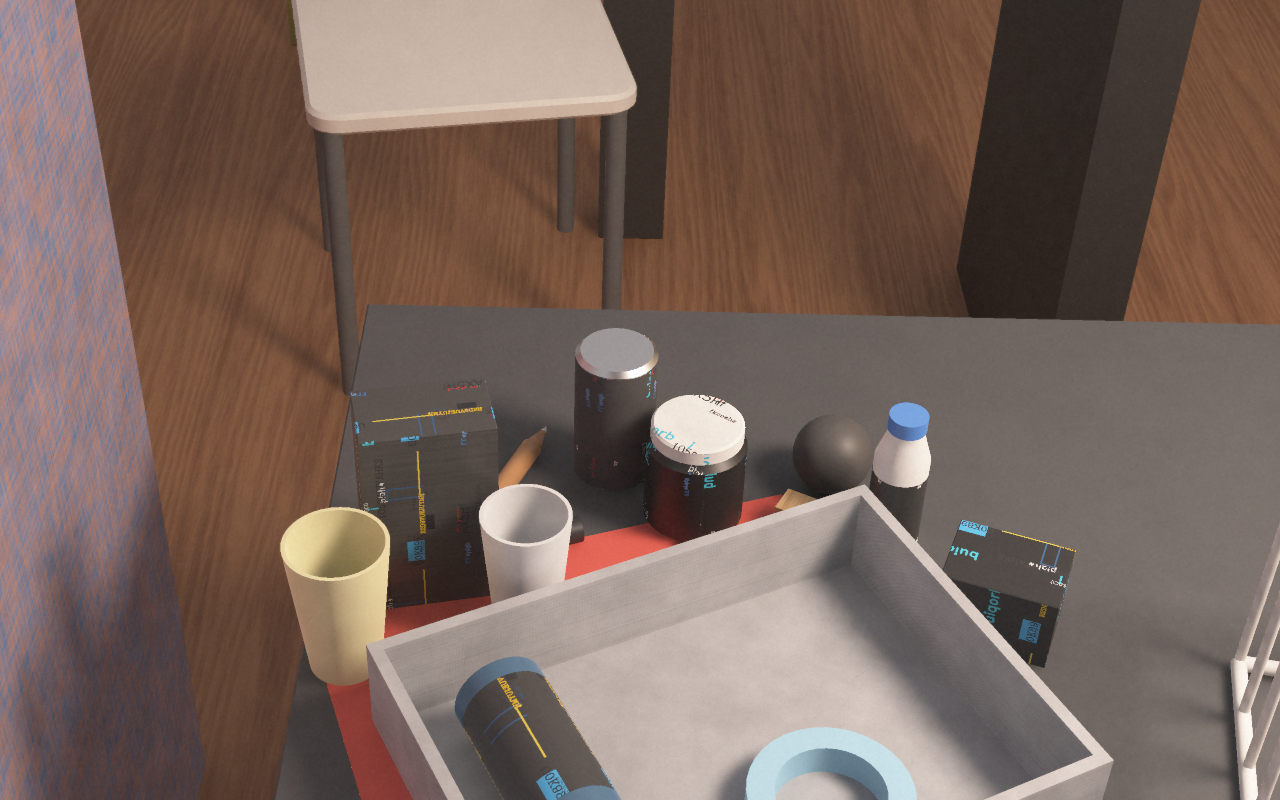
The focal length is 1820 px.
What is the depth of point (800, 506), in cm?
135.9
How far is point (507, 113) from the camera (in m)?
2.39
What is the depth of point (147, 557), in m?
1.79
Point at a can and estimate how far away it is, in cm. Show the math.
Position in the image: (613, 407)
Edge pixels: (613, 490), (617, 328)
Size in pixels = sqrt((617 - 613)^2 + (490 - 328)^2) = 162 px
True size ≈ 13.3 cm
Distance from the camera = focal length * true size / size in pixels = 1820 * 13.3 / 162 = 149.4 cm
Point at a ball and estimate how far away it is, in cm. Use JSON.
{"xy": [832, 454], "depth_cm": 144.4}
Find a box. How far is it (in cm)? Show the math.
Position in the image: (428, 483)
Edge pixels: (358, 501), (498, 486)
Size in pixels = sqrt((498 - 358)^2 + (501 - 486)^2) = 141 px
True size ≈ 10.1 cm
Distance from the camera = focal length * true size / size in pixels = 1820 * 10.1 / 141 = 130.4 cm
